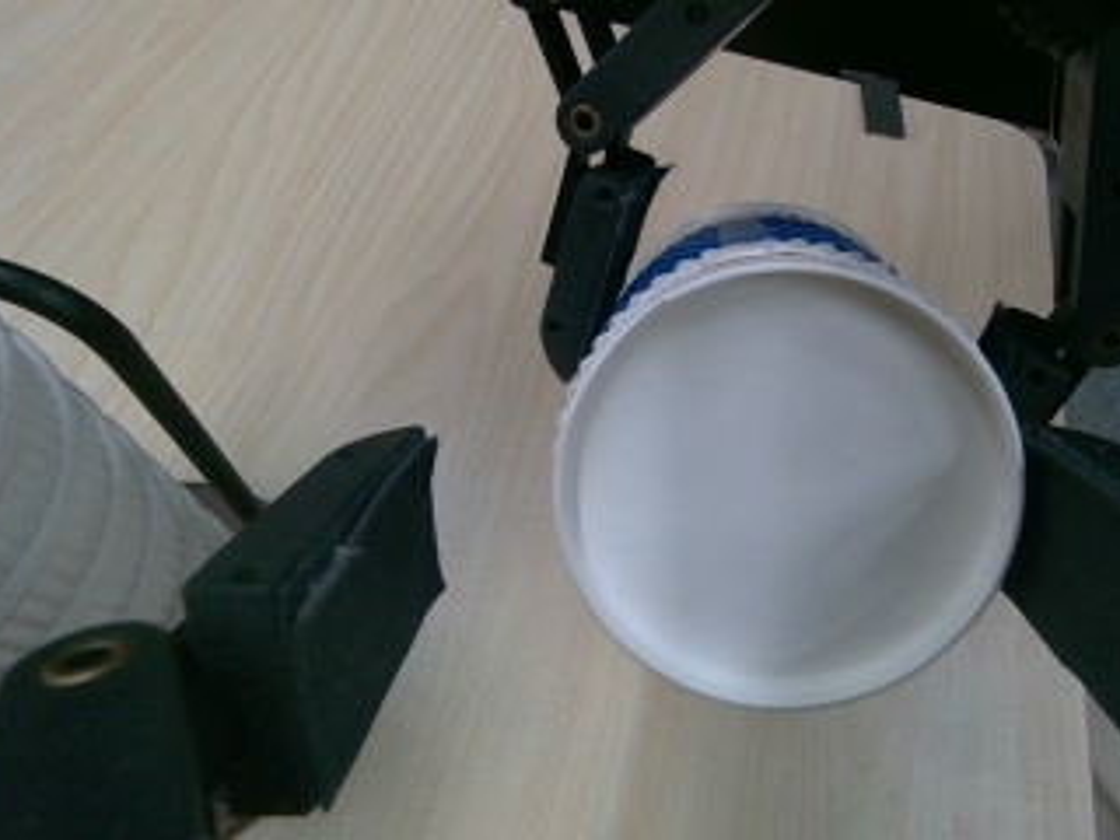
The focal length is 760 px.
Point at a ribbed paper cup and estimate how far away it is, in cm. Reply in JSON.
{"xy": [789, 453], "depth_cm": 8.4}
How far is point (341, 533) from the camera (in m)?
0.07
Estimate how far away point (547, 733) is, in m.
0.22
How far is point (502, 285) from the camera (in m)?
0.30
